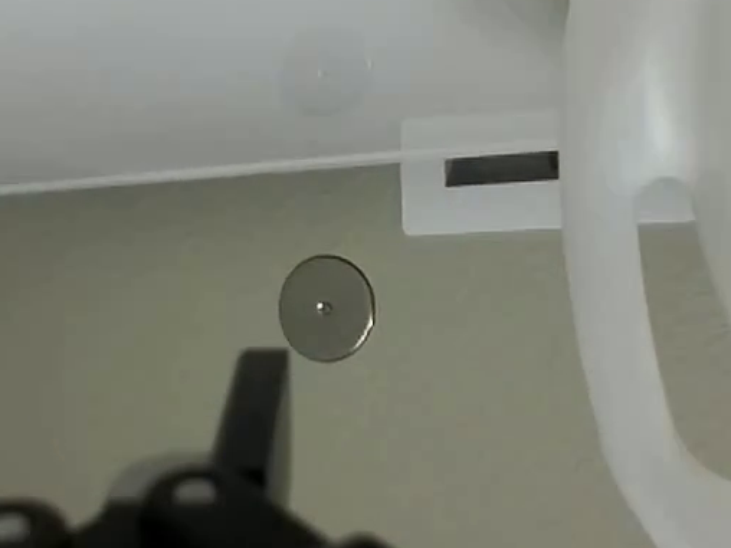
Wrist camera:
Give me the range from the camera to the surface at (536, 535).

The distance from the camera to the surface at (536, 535) is 899 mm.

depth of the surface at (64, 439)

From where the picture was taken, the surface at (64, 439) is about 1085 mm away.

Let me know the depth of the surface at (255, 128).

The depth at the surface at (255, 128) is 756 mm.

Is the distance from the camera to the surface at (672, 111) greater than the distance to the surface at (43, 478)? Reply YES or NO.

NO

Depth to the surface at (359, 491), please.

The estimated depth of the surface at (359, 491) from the camera is 963 mm.

